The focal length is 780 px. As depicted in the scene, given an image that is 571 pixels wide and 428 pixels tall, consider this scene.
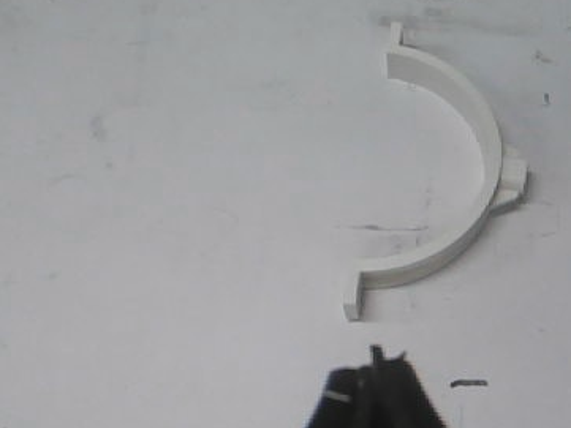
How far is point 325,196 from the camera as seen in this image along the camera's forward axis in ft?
1.209

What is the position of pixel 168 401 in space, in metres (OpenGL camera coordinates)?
(-0.049, -0.079, -0.334)

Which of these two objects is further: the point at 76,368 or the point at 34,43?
the point at 34,43

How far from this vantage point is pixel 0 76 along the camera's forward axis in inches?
16.70

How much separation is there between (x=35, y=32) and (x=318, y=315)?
0.225 m

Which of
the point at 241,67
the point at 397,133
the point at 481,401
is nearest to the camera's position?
the point at 481,401

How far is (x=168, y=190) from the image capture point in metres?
0.381

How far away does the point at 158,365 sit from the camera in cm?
34.2

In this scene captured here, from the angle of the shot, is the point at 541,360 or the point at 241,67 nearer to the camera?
the point at 541,360

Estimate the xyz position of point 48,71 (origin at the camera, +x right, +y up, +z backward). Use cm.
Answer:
(-12.3, 7.4, -42.2)

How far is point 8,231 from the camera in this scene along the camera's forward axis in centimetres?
38.1

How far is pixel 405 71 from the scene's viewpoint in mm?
389

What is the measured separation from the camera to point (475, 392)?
31.7 centimetres

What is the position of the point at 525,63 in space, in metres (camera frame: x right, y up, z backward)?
(0.122, 0.076, -0.387)

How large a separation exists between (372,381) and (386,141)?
27.9cm

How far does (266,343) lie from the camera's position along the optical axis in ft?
1.115

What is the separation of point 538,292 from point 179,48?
0.734ft

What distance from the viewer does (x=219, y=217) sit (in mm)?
371

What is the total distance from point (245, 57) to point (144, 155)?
7.4 cm

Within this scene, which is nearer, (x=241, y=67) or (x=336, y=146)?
(x=336, y=146)

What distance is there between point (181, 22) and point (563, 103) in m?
0.206

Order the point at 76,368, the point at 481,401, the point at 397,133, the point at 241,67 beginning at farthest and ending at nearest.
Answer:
the point at 241,67, the point at 397,133, the point at 76,368, the point at 481,401

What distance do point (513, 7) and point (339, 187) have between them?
140mm
